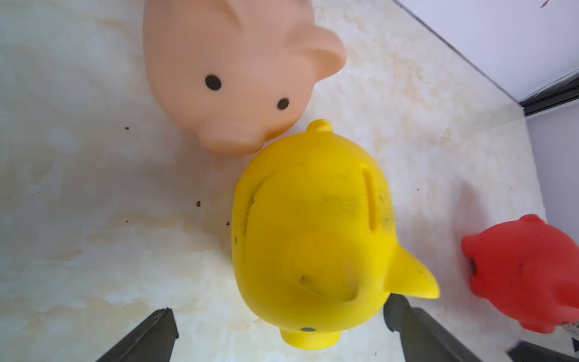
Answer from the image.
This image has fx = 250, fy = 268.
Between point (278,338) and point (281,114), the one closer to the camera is point (281,114).
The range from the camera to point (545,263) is 0.271 m.
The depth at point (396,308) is 0.250 m.
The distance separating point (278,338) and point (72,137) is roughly 0.188 m.
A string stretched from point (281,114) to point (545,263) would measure 0.333 m.
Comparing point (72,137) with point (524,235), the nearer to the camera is point (72,137).
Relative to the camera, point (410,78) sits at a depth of 0.369 m.
